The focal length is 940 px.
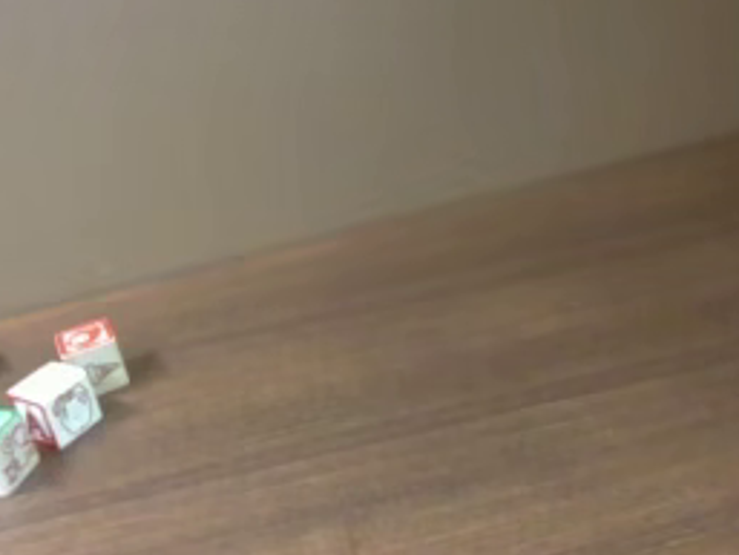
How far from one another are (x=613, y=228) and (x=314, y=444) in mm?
250

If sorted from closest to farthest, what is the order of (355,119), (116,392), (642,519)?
(642,519), (116,392), (355,119)

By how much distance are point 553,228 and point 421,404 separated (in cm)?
19.2

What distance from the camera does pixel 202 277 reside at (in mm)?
618

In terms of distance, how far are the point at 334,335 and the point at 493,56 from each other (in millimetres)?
229

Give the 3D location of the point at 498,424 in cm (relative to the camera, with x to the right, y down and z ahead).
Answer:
(5.8, 6.6, 42.4)

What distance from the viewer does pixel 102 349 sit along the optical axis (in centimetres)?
49.5

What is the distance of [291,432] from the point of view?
44.3 cm

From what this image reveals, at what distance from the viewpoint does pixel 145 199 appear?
23.90 inches

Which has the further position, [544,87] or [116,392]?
[544,87]

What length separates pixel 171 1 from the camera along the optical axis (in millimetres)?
560

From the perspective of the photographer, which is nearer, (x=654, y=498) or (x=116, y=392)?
(x=654, y=498)

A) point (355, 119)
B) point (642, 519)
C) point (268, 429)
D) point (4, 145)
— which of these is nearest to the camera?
point (642, 519)

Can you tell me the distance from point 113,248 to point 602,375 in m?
0.336

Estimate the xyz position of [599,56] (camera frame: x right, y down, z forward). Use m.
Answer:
(0.155, -0.150, 0.636)

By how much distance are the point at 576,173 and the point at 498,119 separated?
73 mm

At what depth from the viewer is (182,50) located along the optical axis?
0.572m

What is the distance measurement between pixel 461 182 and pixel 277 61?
0.508ft

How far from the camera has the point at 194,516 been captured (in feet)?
1.314

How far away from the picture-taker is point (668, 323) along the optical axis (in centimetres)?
47.4

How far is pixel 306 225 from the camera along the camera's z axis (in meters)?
0.640

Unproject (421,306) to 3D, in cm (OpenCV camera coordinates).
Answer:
(2.9, 1.6, 53.2)
